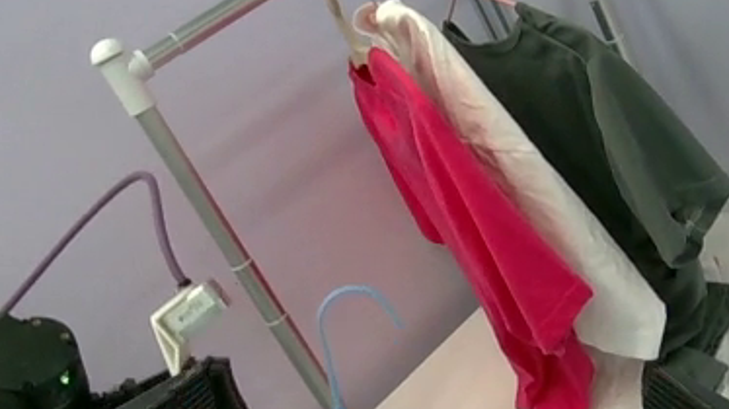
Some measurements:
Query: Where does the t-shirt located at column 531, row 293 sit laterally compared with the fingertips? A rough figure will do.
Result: Right by 0.08 m
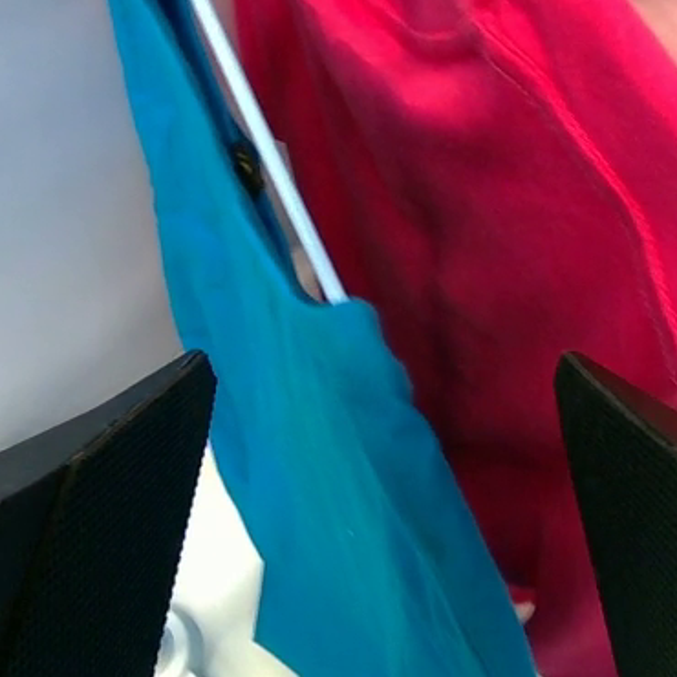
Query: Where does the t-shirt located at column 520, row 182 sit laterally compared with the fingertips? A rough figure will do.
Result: Right by 0.04 m
